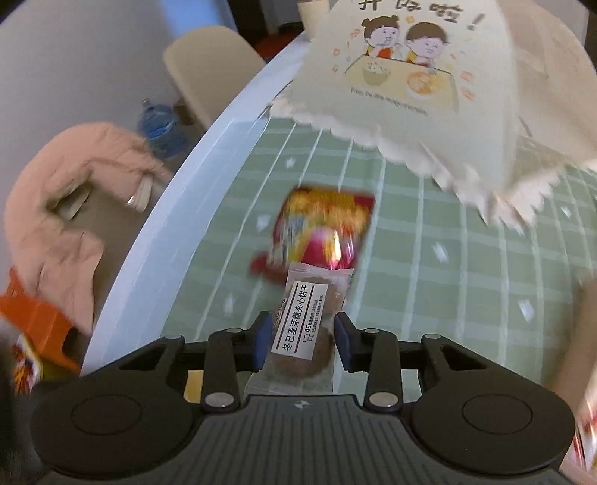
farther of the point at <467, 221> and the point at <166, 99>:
the point at <166, 99>
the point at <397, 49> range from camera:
271 millimetres
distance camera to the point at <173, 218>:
347 millimetres
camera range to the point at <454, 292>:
231 millimetres
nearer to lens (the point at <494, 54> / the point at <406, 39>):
the point at <494, 54>
